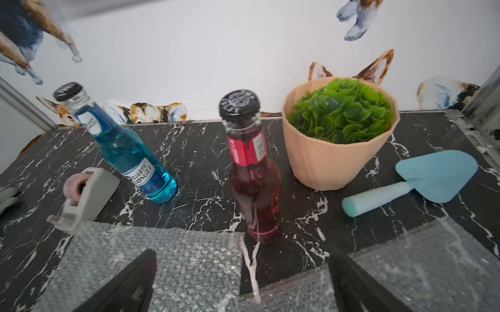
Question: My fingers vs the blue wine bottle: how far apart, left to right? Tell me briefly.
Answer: 0.168m to the left.

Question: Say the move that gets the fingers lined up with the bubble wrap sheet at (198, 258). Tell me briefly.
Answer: It needs 0.069m to the left and 0.158m down.

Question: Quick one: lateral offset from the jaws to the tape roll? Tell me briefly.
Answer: From here, 0.318m to the left.

